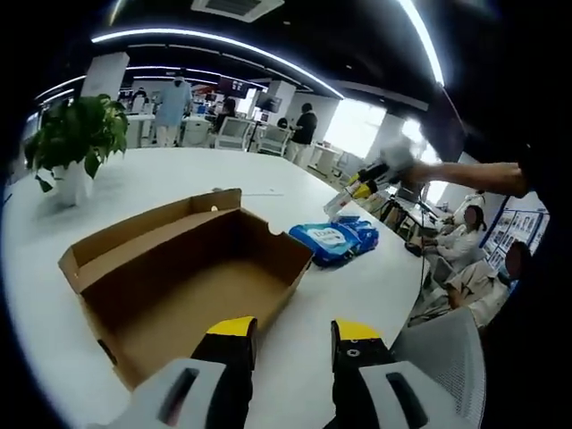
Euclidean the spot at pixel (447,190)–the spot at pixel (273,100) (cm)	409.2
camera depth of the spot at pixel (273,100) (cm)	297.5
depth at the spot at pixel (407,264) (cm)	57.7
sensor-to-spot at pixel (447,190) distance (cm)	303.6
far object the spot at pixel (320,141) vs the spot at pixel (253,237)	spot at pixel (320,141)
the spot at pixel (207,238) observed depth (cm)	28.2
the spot at pixel (245,279) depth (from camera) (cm)	30.5
